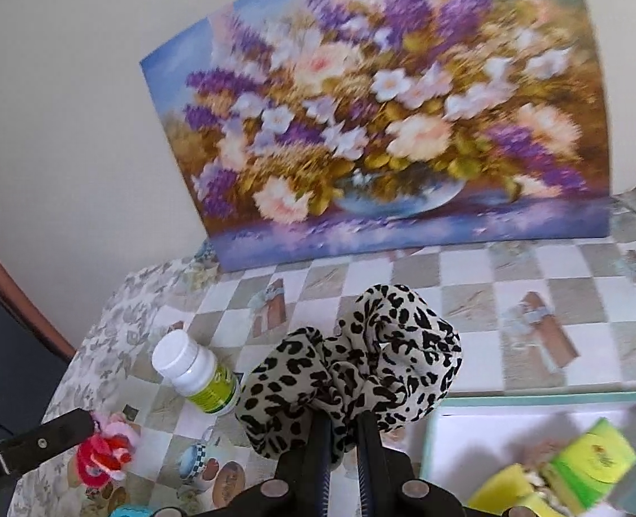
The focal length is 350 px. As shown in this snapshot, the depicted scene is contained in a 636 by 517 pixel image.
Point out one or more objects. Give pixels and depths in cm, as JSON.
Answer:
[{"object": "leopard-print scrunchie", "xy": [353, 361], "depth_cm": 12.8}]

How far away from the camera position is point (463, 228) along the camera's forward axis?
1.383ft

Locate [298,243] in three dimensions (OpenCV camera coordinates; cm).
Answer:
(-2.9, -2.3, 51.4)

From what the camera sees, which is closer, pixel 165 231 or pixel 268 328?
pixel 268 328

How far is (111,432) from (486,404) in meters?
0.27

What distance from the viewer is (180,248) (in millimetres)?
708

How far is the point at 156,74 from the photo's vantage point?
44.3cm

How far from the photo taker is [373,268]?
45.5cm

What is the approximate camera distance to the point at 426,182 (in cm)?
41.2

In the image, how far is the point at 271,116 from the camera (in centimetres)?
43.1

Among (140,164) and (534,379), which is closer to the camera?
(534,379)

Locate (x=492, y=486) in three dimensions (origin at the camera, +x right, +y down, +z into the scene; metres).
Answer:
(0.117, 0.147, 0.172)

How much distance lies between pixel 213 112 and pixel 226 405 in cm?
38.9

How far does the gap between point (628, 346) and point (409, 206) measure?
1.015 ft

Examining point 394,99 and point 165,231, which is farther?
point 165,231

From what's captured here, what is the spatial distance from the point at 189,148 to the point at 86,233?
510mm

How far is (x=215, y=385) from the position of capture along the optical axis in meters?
0.34

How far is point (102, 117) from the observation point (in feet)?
1.79
